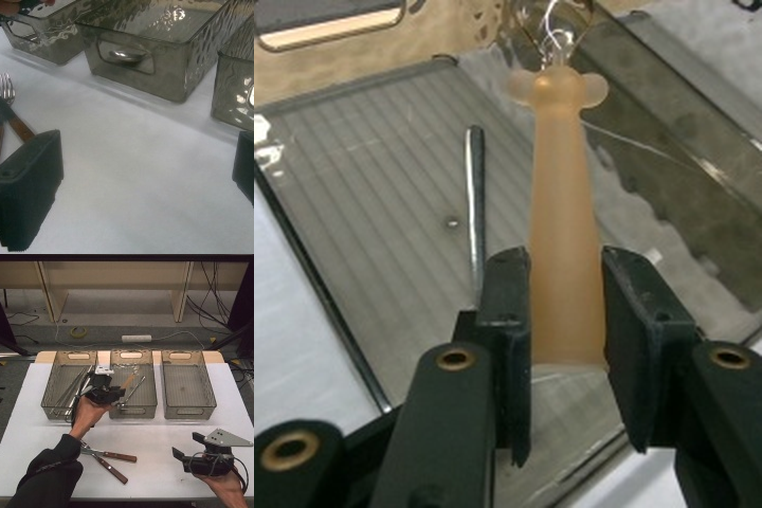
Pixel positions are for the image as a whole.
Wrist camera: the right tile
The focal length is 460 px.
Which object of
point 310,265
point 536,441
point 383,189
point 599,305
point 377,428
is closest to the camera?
point 377,428

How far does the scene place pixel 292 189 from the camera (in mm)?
241

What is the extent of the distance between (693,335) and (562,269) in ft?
0.088

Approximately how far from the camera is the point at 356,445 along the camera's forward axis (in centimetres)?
6.3

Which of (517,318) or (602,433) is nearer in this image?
(517,318)

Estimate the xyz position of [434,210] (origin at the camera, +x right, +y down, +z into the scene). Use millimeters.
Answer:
(-39, -23, 247)

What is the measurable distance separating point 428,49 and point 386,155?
9.2 cm

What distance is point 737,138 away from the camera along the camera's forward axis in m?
0.204

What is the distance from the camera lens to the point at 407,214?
0.242 meters

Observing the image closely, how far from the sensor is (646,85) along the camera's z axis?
0.231 meters

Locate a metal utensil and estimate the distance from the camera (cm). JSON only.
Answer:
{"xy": [475, 208], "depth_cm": 25.1}

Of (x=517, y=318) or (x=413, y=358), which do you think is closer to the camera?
(x=517, y=318)

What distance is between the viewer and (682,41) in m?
0.376

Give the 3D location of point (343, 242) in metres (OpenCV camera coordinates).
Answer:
(-0.080, -0.006, 0.228)

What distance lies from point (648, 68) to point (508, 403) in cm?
20.8

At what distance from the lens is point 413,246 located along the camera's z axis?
23.3 cm

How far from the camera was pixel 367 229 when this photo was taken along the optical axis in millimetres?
234

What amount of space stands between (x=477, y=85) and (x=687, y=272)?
184 millimetres
